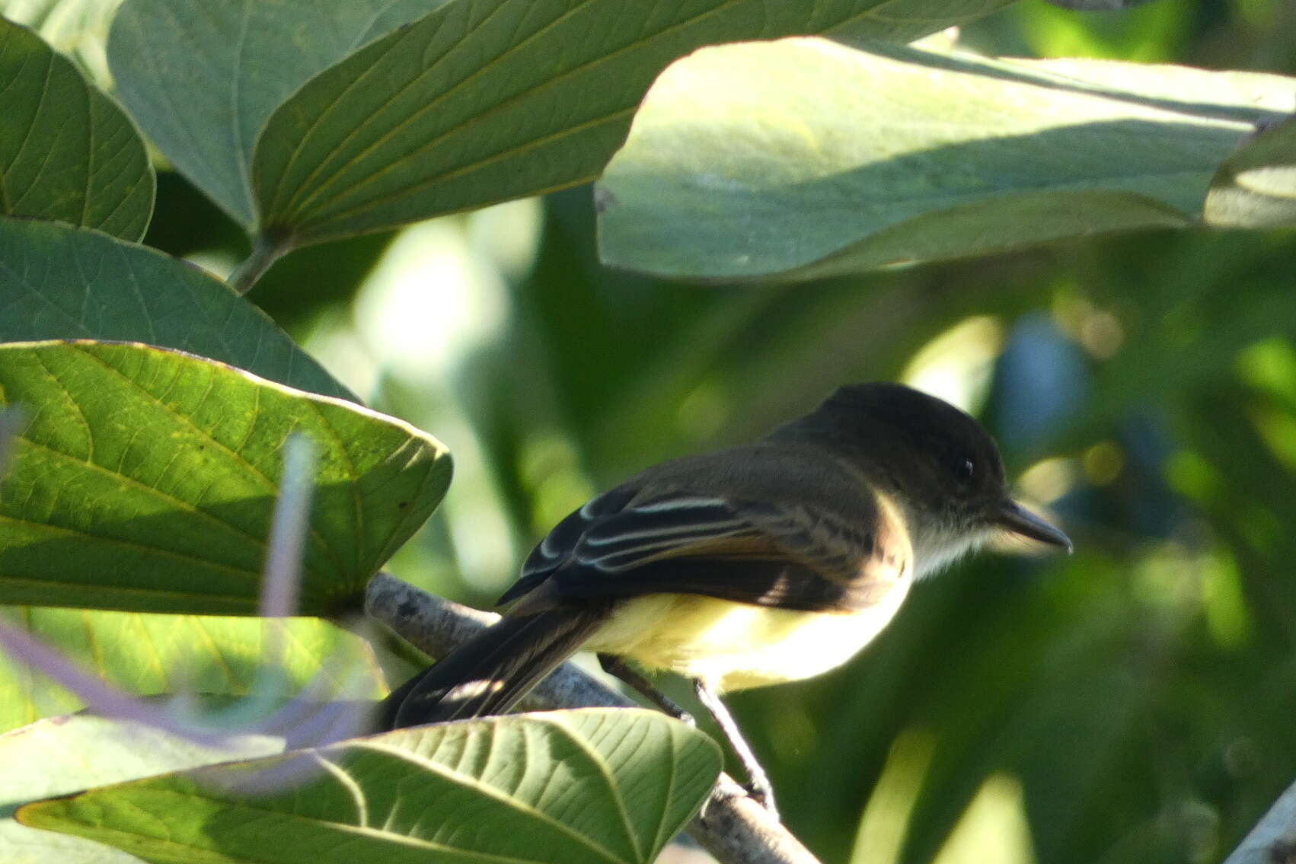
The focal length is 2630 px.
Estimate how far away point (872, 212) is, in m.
0.47
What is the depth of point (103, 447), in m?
0.49
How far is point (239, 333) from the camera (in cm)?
54.2
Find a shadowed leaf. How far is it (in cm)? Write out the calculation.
Pixel: (423, 809)
Opposite edges: (23, 822), (710, 785)
Size in the image = sqrt((710 - 23)^2 + (822 - 785)^2) = 688 px
Real size ≈ 12.1 cm
Depth = focal length * real size / size in the image = 2630 * 12.1 / 688 = 46.3 cm
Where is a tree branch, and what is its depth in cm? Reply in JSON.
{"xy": [715, 825], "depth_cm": 52.8}
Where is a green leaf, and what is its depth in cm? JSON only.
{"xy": [910, 153], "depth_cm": 48.8}
